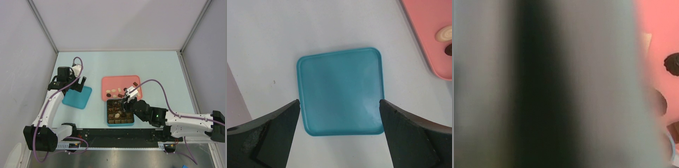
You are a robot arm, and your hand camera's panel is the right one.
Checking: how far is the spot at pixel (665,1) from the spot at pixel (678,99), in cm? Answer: It's about 13.5 cm.
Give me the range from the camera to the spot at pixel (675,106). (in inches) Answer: It's roughly 13.2 in from the lens.
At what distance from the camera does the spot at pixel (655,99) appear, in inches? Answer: It's roughly 13.2 in from the lens.
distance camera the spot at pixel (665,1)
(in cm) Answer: 38.8 cm or so.
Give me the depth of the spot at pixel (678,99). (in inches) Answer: About 13.3 in.
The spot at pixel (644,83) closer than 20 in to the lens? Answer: Yes.
